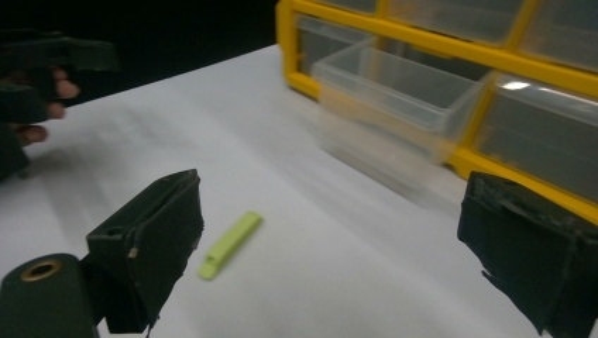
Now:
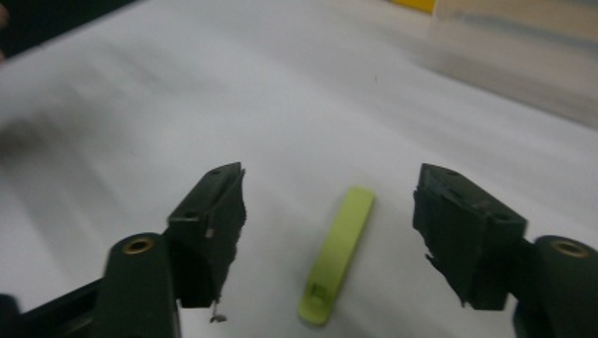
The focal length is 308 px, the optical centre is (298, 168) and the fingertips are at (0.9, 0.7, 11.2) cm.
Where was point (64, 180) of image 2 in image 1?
[79, 189]
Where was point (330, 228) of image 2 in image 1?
[227, 229]
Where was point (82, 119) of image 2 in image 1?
[99, 153]
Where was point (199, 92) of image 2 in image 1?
[178, 146]
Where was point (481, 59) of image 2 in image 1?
[357, 147]
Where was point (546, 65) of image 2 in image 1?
[389, 156]
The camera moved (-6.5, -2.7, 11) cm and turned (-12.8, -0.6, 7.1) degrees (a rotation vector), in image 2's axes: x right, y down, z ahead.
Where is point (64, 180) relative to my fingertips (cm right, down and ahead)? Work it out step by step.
Match in image 1: (79, 189)
Lens distortion: small
Corrected for the turn = (79, 189) rotated by (12.8, 0.6, -7.1) degrees = (84, 147)
Parallax in y = 147 − 180 = -33 px
Pixels from centre = 147 − 168 = -21 px
Depth = (focal length × move down − pixels from centre × move ahead) ÷ parallax = (308 × (-2.7) − (-21) × 11) ÷ (-33) = (-831.6 − (-231)) ÷ (-33) = -600.6 ÷ (-33) = 18.2 cm
Right of the camera ≈ -14.0 cm
Down from the camera ≈ 0.7 cm
Offset = (right, down, depth) − fingertips = (-14.0, 0.7, 18.2) − (0.9, 0.7, 11.2) = (-14.9, 0.0, 7.0) cm
Between the fingers? no
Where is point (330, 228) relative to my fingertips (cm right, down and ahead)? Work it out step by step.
Match in image 1: (227, 229)
Lens distortion: small
Corrected for the turn = (227, 229) rotated by (12.8, 0.6, -7.1) degrees = (236, 167)
Parallax in x = 236 − 330 = -94 px
Pixels from centre = 236 − 298 = -62 px
Depth = (focal length × move right − pixels from centre × move ahead) ÷ parallax = (308 × (-6.5) − (-62) × 11) ÷ (-94) = (-2002 − (-682)) ÷ (-94) = -1320 ÷ (-94) = 14.0 cm
Right of the camera = (x − centre x) × depth ÷ focal length = (330 − 298) × 14.0 ÷ 308 = 1.5 cm
Down from the camera = (y − centre y) × depth ÷ focal length = (228 − 168) × 14.0 ÷ 308 = 2.7 cm
Offset = (right, down, depth) − fingertips = (1.5, 2.7, 14.0) − (0.9, 0.7, 11.2) = (0.6, 2.0, 2.8) cm
Between the fingers? no
